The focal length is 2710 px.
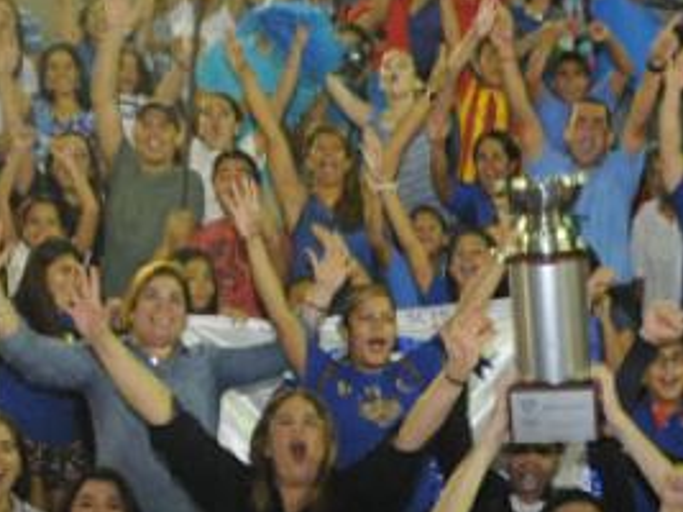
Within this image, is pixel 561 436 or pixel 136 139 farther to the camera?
pixel 136 139

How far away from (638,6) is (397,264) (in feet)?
12.7

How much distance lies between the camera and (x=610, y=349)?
1034 centimetres

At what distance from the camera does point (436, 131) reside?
1284 centimetres

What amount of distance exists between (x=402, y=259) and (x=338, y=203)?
615mm

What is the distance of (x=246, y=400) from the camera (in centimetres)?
1011

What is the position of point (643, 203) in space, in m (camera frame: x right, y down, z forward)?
(1.34, -0.24, 12.05)

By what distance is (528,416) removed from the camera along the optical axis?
5254 mm

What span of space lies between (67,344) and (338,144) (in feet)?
9.15

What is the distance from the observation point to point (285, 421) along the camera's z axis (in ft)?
28.9

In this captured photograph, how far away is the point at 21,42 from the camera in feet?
49.9

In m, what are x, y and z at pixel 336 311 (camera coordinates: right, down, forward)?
(-0.02, 0.21, 10.51)

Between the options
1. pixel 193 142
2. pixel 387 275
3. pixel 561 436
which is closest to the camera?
pixel 561 436

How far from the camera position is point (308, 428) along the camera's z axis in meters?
8.77

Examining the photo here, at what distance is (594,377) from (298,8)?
9.03 meters

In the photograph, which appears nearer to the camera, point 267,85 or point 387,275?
point 387,275

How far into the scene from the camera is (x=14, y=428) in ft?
29.9

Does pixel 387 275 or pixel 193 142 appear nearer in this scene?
pixel 387 275

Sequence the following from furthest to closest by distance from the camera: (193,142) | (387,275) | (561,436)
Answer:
1. (193,142)
2. (387,275)
3. (561,436)

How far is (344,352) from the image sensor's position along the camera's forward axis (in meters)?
9.93

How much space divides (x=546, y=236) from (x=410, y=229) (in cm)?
619

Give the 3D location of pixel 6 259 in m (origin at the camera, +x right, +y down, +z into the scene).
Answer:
(-1.48, 0.02, 12.24)

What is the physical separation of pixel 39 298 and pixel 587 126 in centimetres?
298
